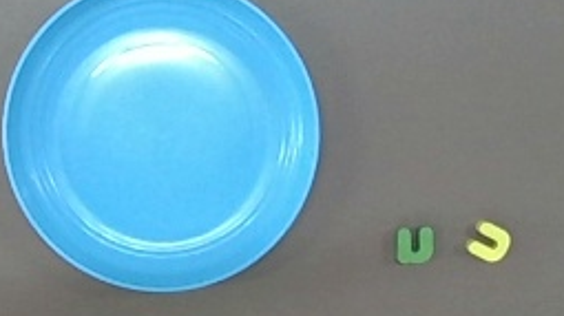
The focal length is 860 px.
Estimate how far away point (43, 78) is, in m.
0.538
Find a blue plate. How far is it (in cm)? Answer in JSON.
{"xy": [162, 107], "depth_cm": 55.0}
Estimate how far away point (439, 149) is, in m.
0.557
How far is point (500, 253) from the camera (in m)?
0.567
